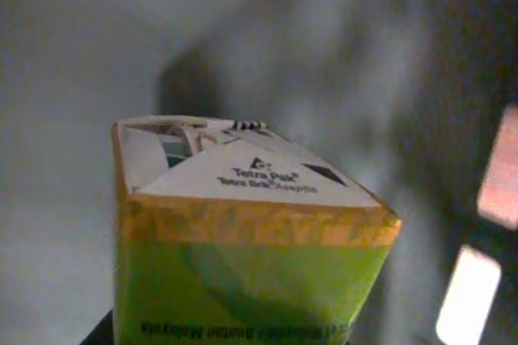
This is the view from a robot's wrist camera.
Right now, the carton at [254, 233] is 0.048 m from the gripper tips.
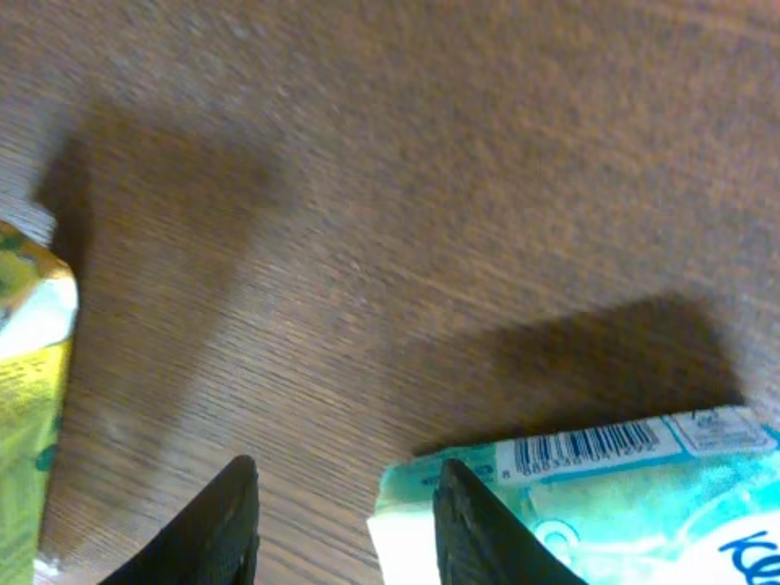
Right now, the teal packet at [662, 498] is 0.056 m from the gripper tips.
